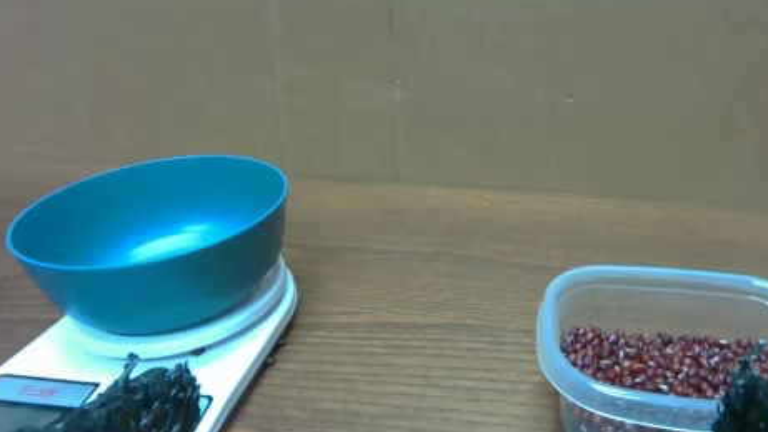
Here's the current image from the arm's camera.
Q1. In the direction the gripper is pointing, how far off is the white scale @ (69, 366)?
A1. About 18.7 cm, forward only.

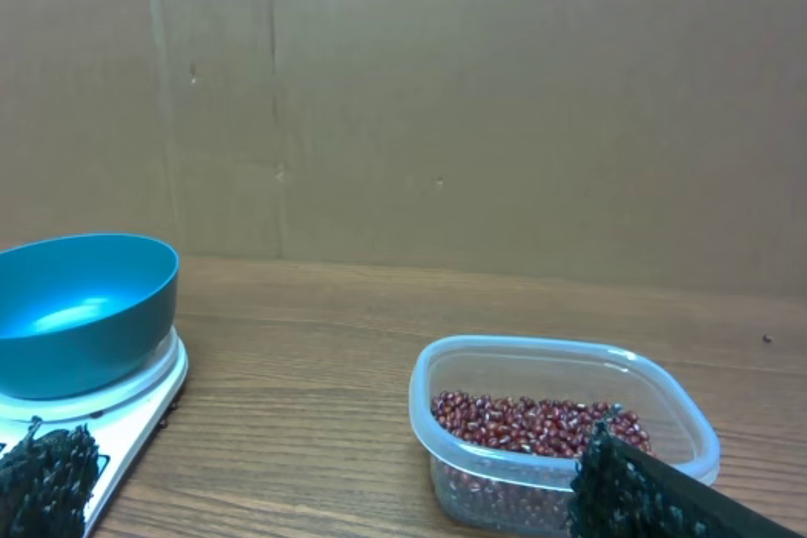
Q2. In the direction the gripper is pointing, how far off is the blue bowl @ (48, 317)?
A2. About 29.2 cm, forward only.

